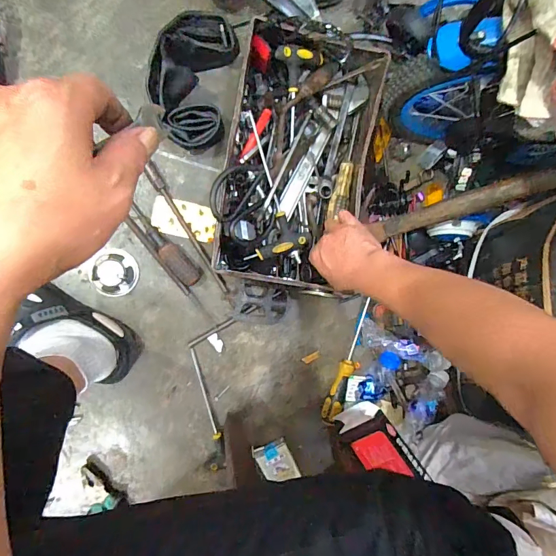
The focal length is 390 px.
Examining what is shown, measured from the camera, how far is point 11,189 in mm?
150

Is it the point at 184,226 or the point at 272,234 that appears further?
the point at 184,226

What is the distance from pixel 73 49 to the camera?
1.961 ft

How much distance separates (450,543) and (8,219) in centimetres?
32.8

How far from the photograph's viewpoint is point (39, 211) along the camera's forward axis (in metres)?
0.153

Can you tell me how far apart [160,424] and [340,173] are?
505mm

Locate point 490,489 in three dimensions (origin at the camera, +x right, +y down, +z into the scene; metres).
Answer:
(0.321, 0.319, 0.594)

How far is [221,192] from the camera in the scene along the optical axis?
21.13 inches

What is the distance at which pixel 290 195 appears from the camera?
61.6cm

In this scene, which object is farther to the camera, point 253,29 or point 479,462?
point 479,462

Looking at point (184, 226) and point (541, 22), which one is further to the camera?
point (184, 226)

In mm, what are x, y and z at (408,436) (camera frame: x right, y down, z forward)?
(218, 264, 655)

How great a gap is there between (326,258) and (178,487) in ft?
1.538

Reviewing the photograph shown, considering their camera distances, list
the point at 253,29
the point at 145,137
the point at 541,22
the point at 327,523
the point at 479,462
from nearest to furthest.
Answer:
1. the point at 145,137
2. the point at 327,523
3. the point at 541,22
4. the point at 253,29
5. the point at 479,462

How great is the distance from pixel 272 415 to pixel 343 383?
13.5 cm

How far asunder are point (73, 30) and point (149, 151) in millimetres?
529

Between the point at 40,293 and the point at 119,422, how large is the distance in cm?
24.3

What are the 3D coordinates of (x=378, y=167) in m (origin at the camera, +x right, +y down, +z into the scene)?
(0.173, -0.189, 0.671)

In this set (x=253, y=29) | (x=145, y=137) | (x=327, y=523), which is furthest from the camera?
(x=253, y=29)

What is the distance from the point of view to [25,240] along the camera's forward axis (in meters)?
0.149

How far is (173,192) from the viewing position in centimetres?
64.6

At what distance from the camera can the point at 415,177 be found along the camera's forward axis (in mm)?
679

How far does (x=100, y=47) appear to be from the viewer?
597mm
